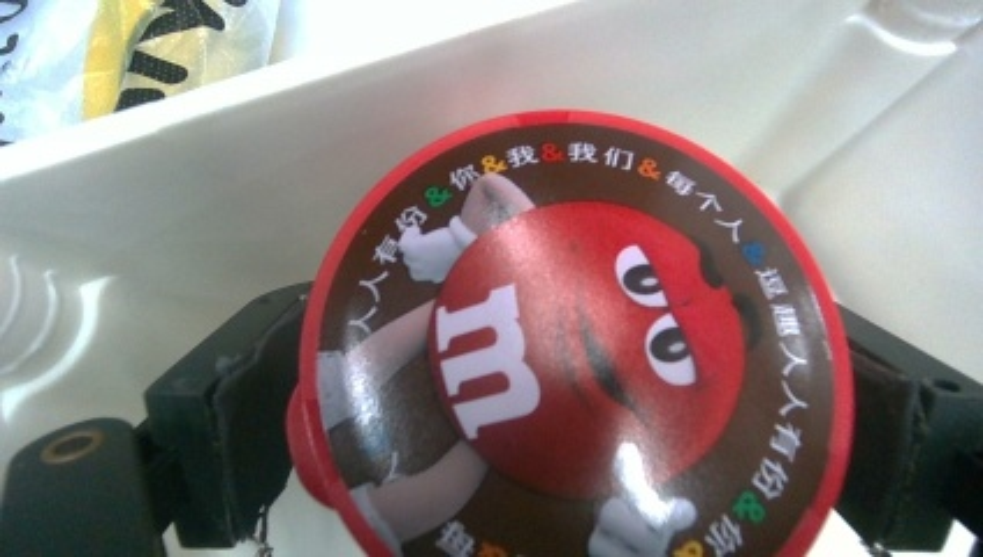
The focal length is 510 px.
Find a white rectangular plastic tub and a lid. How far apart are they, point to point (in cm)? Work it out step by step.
White rectangular plastic tub: at (175, 205), depth: about 7.3 cm
Lid: at (576, 393), depth: about 5.5 cm
Gap across the image: about 6.0 cm
Depth gap = 7.3 - 5.5 = 1.8 cm
Total distance = sqrt(gap across the image^2 + depth gap^2) = sqrt(6.0^2 + 1.8^2) = 6.3 cm
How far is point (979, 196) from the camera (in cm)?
10.6
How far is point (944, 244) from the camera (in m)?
0.115
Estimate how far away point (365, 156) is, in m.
0.081
